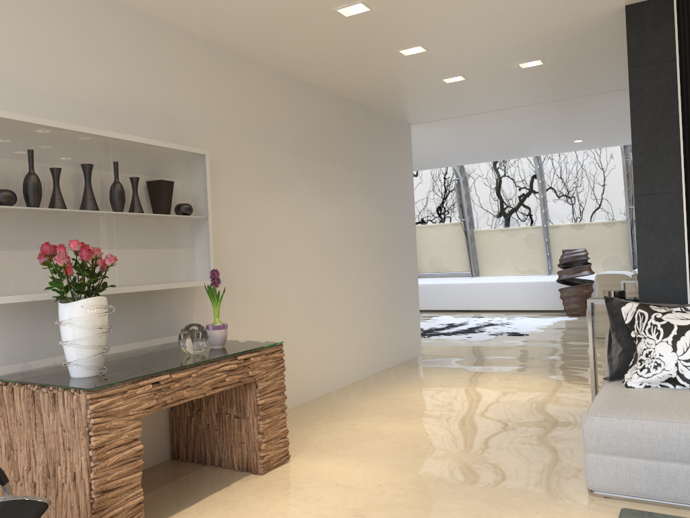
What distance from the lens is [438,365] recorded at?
676 cm

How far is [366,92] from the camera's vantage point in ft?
19.6

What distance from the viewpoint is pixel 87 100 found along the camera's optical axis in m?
3.48

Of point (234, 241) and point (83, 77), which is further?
point (234, 241)

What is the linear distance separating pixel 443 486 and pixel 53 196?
101 inches

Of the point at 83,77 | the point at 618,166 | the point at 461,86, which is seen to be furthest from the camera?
the point at 618,166

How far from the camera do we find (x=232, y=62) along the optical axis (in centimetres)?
461

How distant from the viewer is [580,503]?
293 cm

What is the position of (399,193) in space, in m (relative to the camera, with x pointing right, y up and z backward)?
(0.65, 0.79, -7.18)

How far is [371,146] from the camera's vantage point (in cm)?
660

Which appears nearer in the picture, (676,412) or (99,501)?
(99,501)

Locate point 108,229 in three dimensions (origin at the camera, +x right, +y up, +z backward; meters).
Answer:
(-1.33, 0.17, -3.36)

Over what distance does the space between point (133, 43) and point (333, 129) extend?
2.44 metres

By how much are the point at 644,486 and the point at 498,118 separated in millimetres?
5383

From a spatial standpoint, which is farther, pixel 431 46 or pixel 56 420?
pixel 431 46

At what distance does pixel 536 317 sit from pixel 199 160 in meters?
8.59

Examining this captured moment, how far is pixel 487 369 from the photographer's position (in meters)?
6.39

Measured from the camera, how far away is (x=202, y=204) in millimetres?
4023

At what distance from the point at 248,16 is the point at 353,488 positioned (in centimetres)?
305

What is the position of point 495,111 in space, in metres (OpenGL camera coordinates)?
(1.78, 1.74, -7.05)

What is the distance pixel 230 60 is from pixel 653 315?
11.3ft

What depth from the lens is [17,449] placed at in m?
2.79

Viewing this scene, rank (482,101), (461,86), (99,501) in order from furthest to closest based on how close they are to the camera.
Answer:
(482,101)
(461,86)
(99,501)
